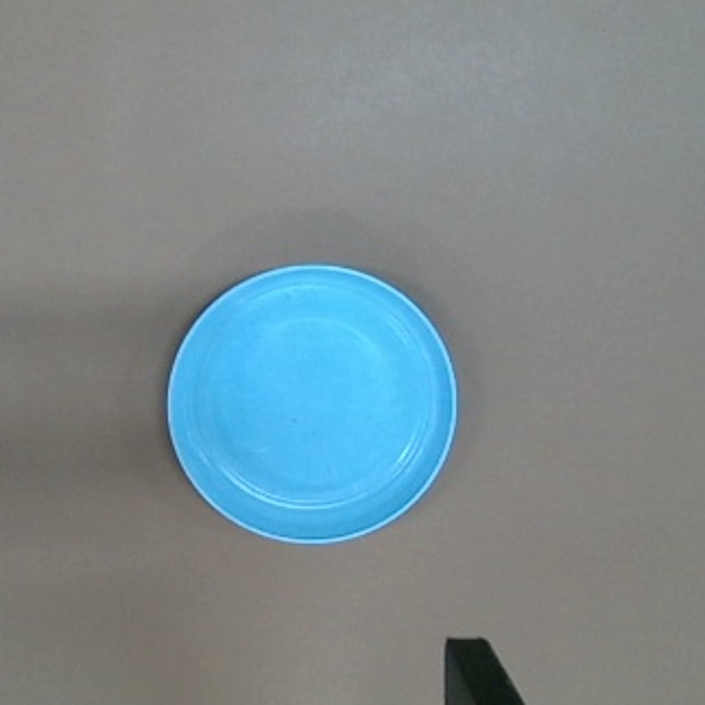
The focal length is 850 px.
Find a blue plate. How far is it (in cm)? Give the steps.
Position in the image: (311, 402)
Edge pixels: (166, 404), (457, 404)
Apparent span = 457 - 166 = 291 px
Physical span ≈ 19.8 cm
Distance = focal length · physical span / apparent span = 850 · 19.8 / 291 = 57.8 cm
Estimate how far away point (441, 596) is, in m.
0.626
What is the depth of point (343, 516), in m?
0.601
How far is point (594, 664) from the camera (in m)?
0.632
